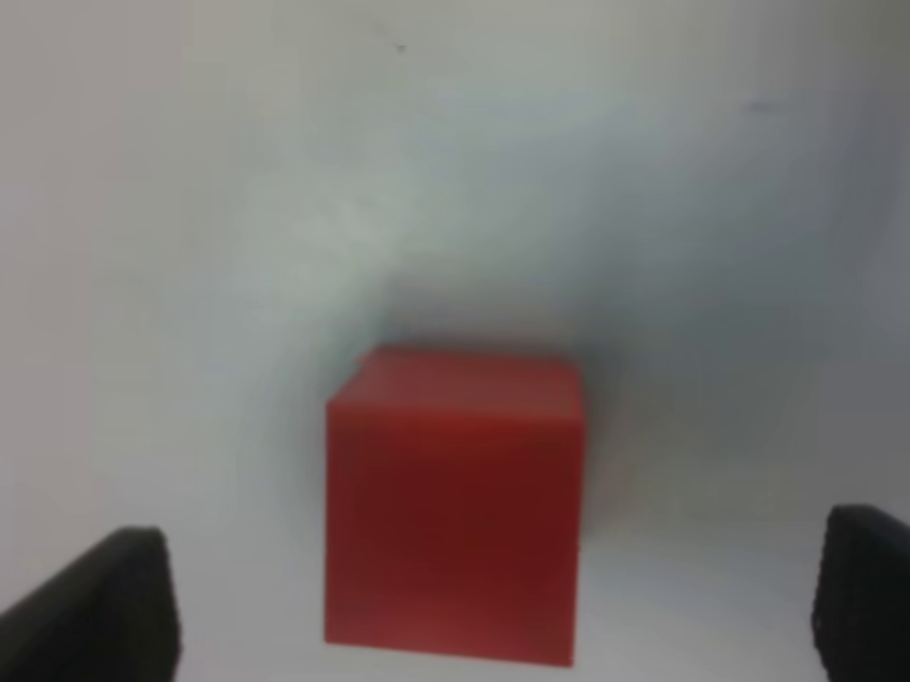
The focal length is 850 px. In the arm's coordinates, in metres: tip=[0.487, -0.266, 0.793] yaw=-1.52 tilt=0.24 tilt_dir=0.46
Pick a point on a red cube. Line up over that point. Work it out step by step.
Red cube: pixel (457, 498)
Where the gripper would land: (490, 527)
Gap right in the image ≈ -0.006 m
Gap up in the image ≈ 0.004 m
Image right, in the arm's axes = (cos(yaw), sin(yaw)) = (cos(-1.52), sin(-1.52)) = (0.051, -0.999)
Image up, in the arm's axes = (-sin(yaw), cos(yaw)) = (0.999, 0.051)
Move = gap right × image right + gap up × image up = -0.006 × (0.051, -0.999) + 0.004 × (0.999, 0.051) = (0.004, 0.006) m
Goal = tip + move = (0.487, -0.266) + (0.004, 0.006) = (0.491, -0.260) m
Distance to move = √(0.004² + 0.006²) = 0.007 m
Lined up before moving (within 0.02 m)? 0.007 < 0.02, so yes
